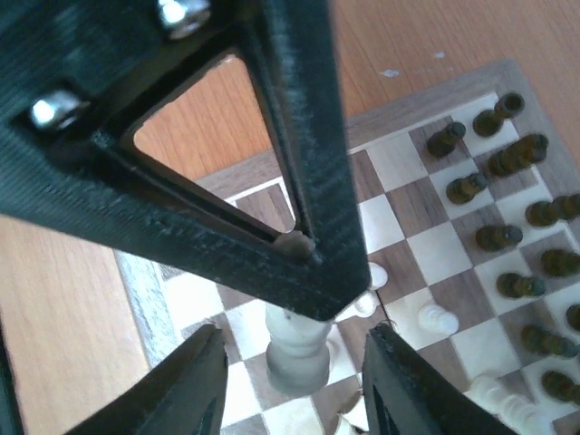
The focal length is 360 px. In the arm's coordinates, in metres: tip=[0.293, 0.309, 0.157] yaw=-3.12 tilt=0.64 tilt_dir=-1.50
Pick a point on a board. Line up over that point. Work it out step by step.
Board: at (418, 233)
Spot straight below the gripper: (302, 311)
Gap right in the image ≈ 0.070 m
Gap up in the image ≈ 0.046 m
Image right, in the arm's axes = (cos(yaw), sin(yaw)) = (cos(-3.12), sin(-3.12)) = (-1.000, -0.022)
Image up, in the arm's axes = (-sin(yaw), cos(yaw)) = (0.022, -1.000)
Move = gap right × image right + gap up × image up = 0.070 × (-1.000, -0.022) + 0.046 × (0.022, -1.000) = (-0.069, -0.048) m
Goal = tip + move = (0.293, 0.309) + (-0.069, -0.048) = (0.224, 0.261) m
Length of the move = √((-0.069)² + (-0.048)²) = 0.084 m
Lined up before moving (within 0.02 m)? 0.084 ≥ 0.02, so no
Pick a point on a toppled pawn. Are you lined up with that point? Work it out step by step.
Toppled pawn: at (488, 122)
Spot straight below the gripper: (302, 311)
Gap right in the image ≈ 0.111 m
Gap up in the image ≈ 0.112 m
Image right, in the arm's axes = (cos(yaw), sin(yaw)) = (cos(-3.12), sin(-3.12)) = (-1.000, -0.022)
Image up, in the arm's axes = (-sin(yaw), cos(yaw)) = (0.022, -1.000)
Move = gap right × image right + gap up × image up = 0.111 × (-1.000, -0.022) + 0.112 × (0.022, -1.000) = (-0.109, -0.114) m
Goal = tip + move = (0.293, 0.309) + (-0.109, -0.114) = (0.184, 0.195) m
Length of the move = √((-0.109)² + (-0.114)²) = 0.158 m
Lined up (within 0.02 m)? 0.158 ≥ 0.02, so no
